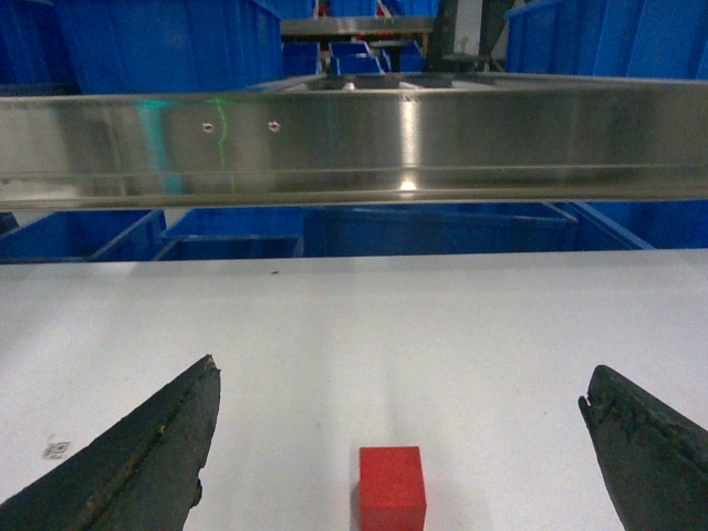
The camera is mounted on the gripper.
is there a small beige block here no
